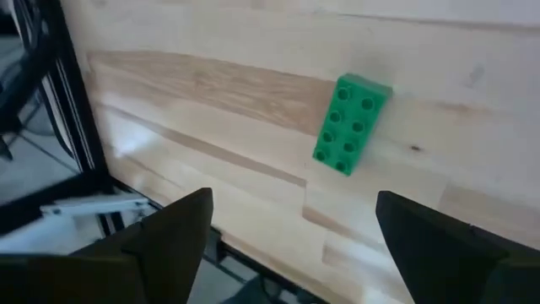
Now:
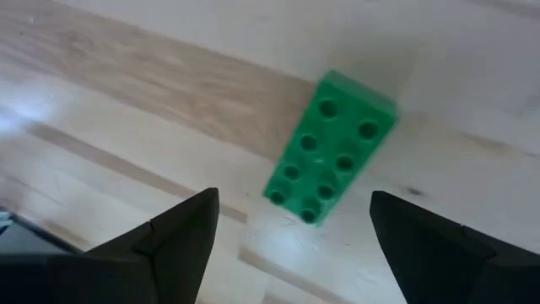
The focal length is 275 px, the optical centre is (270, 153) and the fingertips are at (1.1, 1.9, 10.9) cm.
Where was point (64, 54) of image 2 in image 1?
[193, 85]
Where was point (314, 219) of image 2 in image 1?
[344, 168]
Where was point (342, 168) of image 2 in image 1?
[357, 130]
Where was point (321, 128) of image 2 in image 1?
[340, 107]
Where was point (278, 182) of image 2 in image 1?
[320, 145]
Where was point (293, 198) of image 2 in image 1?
[330, 155]
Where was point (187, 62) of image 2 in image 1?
[264, 80]
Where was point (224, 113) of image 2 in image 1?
[286, 108]
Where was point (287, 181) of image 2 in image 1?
[325, 144]
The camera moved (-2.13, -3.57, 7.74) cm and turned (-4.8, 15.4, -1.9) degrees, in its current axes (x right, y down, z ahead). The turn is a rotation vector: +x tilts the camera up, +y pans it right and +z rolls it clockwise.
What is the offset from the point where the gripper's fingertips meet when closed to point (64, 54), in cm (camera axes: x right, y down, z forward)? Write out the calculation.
Match in image 1: (193, 85)
Lens distortion: small
With the camera's turn undone = (193, 85) rotated by (4.8, -15.4, 1.9) degrees = (104, 45)
Parallax in x = 104 - 64 = 40 px
Pixels from centre = 104 - 270 = -166 px
Depth = (focal length * move right - pixels from centre * move ahead) / parallax = (275 * (-2.13) - (-166) * 7.74) / 40 = (-585.75 - (-1284.84)) / 40 = 699.09 / 40 = 17.5 cm
Right of the camera ~ -13.3 cm
Down from the camera ~ -6.3 cm
From the fingertips = (right, down, depth) - fingertips = (-13.3, -6.3, 17.5) - (1.1, 1.9, 10.9) = (-14.4, -8.2, 6.6) cm
Between the fingers? no
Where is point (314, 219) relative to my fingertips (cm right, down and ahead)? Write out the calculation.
Match in image 1: (344, 168)
Lens distortion: small
With the camera's turn undone = (344, 168) rotated by (4.8, -15.4, 1.9) degrees = (268, 146)
Parallax in y = 146 - 219 = -73 px
Pixels from centre = 146 - 153 = -7 px
Depth = (focal length * move down - pixels from centre * move ahead) / parallax = (275 * (-3.57) - (-7) * 7.74) / (-73) = (-981.75 - (-54.18)) / (-73) = -927.57 / (-73) = 12.7 cm
Right of the camera = (x - centre x) * depth / focal length = (314 - 270) * 12.7 / 275 = 2.0 cm
Down from the camera = (y - centre y) * depth / focal length = (219 - 153) * 12.7 / 275 = 3.0 cm
From the fingertips = (right, down, depth) - fingertips = (2.0, 3.0, 12.7) - (1.1, 1.9, 10.9) = (0.9, 1.1, 1.8) cm
Between the fingers? maybe
